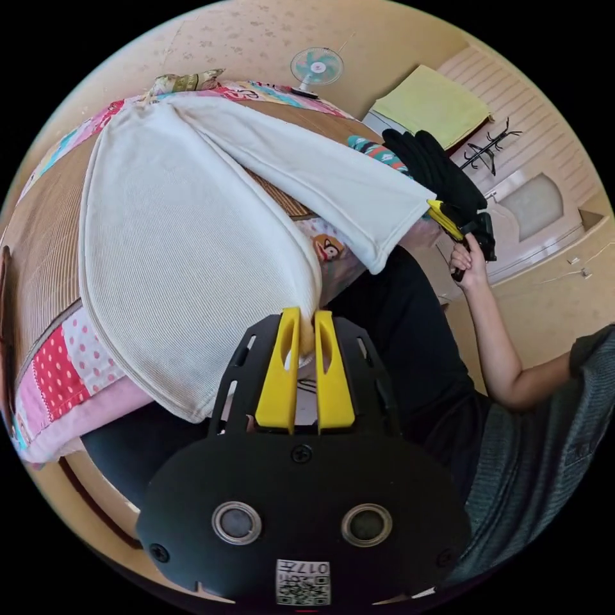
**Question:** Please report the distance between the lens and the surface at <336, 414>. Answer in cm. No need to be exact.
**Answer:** 6 centimetres

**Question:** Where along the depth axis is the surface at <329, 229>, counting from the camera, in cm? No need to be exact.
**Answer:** 28 centimetres

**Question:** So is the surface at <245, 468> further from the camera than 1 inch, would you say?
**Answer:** Yes

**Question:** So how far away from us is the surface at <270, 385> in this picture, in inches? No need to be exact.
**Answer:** 3 inches

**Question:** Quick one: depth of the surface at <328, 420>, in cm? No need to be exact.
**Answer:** 6 centimetres

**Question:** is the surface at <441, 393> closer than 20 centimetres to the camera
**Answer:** No

